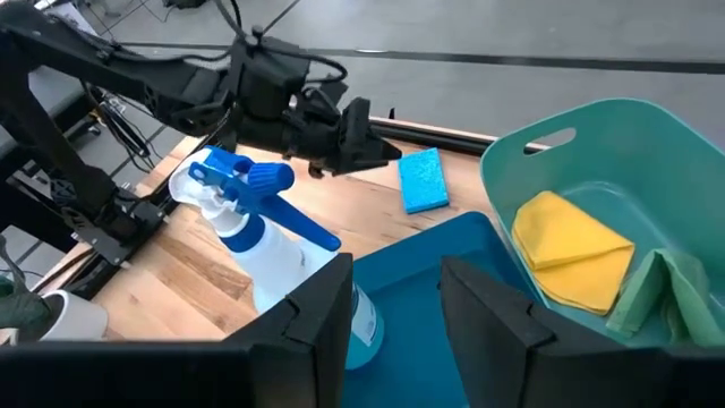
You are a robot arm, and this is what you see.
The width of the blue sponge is 6cm.
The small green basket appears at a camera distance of 41cm.
